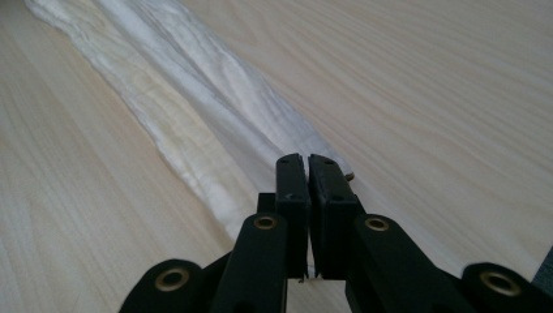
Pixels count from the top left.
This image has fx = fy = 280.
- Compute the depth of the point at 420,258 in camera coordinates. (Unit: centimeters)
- approx. 5.8 cm
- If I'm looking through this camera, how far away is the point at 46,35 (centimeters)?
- approx. 22.0 cm
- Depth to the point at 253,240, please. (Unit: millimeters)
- approx. 64 mm
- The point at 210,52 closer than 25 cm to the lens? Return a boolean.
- true
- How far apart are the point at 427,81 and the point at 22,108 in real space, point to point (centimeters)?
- approx. 27.3 cm
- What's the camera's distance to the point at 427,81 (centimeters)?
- approx. 19.7 cm
